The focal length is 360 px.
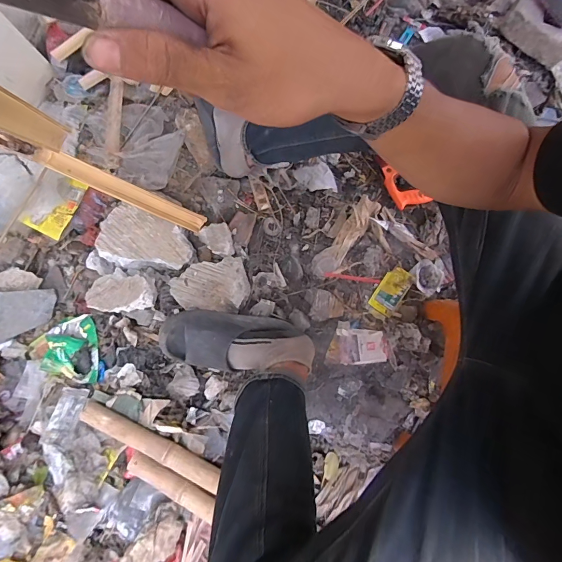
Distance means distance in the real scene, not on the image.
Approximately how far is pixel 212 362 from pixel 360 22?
0.92 meters

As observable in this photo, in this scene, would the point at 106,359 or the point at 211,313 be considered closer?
the point at 211,313

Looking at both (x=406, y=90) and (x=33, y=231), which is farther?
(x=33, y=231)

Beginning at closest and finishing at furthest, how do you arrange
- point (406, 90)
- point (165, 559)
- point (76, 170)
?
point (406, 90)
point (76, 170)
point (165, 559)

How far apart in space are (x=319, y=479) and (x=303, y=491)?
1.000 ft

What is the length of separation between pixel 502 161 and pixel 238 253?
0.60 metres

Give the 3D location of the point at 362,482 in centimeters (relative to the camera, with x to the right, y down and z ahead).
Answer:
(16.0, 38.6, 75.8)

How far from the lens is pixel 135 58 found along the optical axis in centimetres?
15.3

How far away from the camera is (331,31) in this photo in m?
0.17

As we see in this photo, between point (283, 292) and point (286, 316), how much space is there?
0.05 m

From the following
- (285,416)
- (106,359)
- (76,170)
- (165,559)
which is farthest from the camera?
(106,359)

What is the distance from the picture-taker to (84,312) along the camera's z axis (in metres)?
0.84

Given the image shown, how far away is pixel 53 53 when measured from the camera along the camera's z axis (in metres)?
0.87

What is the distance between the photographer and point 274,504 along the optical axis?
1.497 ft

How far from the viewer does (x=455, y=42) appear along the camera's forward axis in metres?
0.45

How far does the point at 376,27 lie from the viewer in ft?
2.94

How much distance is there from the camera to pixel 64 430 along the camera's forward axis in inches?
31.48

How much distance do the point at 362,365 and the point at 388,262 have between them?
23.1 cm

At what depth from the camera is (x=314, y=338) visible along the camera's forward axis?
80.2cm

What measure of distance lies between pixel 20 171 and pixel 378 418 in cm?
97.9

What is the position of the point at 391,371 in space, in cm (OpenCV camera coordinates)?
(23.2, 18.4, 78.7)

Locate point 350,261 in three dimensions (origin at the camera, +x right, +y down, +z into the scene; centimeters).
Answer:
(15.9, -4.9, 82.4)
